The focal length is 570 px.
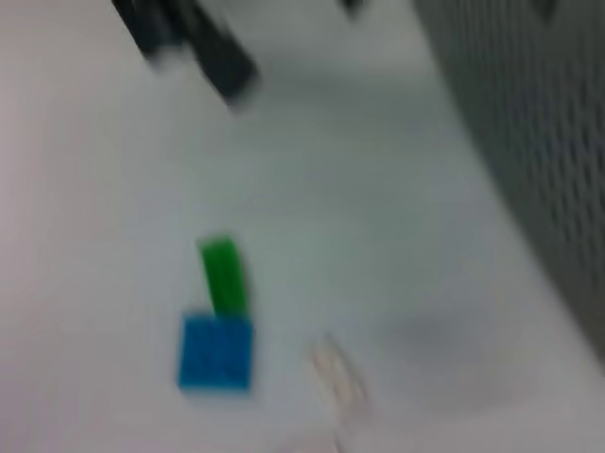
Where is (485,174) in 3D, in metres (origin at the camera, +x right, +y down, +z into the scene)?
(0.087, -0.027, 0.283)

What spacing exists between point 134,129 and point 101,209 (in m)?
0.045

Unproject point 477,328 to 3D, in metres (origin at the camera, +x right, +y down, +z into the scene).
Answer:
(0.075, 0.044, 0.257)

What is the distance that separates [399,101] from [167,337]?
0.537 feet

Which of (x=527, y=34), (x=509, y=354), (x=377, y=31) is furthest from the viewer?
(x=377, y=31)

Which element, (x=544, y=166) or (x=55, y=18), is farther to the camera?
(x=55, y=18)

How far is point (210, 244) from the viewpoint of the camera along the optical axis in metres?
0.261

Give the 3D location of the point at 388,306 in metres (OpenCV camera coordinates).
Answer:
(0.036, 0.035, 0.260)

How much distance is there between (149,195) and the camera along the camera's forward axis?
277 mm

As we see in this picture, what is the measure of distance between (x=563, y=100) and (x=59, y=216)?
223 millimetres

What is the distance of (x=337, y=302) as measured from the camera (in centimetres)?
26.0

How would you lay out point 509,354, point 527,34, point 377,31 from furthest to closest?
point 377,31 > point 509,354 > point 527,34

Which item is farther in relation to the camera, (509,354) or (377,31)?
(377,31)

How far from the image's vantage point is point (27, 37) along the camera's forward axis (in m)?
0.308

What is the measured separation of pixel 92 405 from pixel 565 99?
0.726ft

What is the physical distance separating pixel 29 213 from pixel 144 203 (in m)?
0.053

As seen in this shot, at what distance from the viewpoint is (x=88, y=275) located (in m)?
0.263

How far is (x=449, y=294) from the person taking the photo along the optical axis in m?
0.262

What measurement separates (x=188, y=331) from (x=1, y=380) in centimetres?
8.2

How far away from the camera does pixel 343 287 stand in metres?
0.262

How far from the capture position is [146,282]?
26.2 cm

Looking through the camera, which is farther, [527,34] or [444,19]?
[444,19]

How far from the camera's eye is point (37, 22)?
31.1cm
